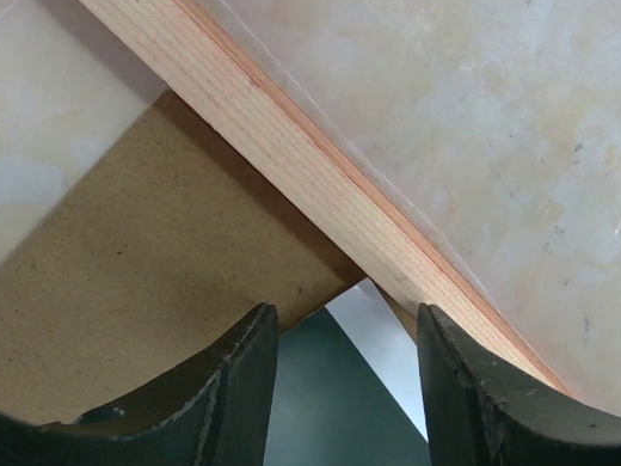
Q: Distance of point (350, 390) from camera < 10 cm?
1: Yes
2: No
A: 2
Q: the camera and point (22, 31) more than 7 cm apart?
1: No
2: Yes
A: 2
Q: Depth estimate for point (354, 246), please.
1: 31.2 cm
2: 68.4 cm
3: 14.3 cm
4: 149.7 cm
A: 3
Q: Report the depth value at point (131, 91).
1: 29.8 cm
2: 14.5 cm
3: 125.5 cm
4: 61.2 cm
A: 2
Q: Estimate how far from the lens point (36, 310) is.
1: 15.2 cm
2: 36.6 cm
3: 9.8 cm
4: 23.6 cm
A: 1
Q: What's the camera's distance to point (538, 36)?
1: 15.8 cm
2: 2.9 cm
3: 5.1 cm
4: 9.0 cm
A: 1
